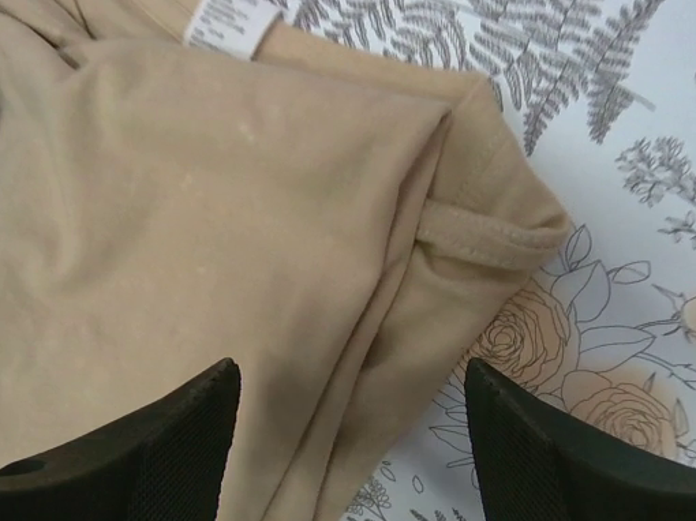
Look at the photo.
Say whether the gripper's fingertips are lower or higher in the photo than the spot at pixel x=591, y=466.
higher
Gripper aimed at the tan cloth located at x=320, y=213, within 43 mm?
yes
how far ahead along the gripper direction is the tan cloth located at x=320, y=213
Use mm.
39 mm
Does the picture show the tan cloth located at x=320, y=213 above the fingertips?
yes
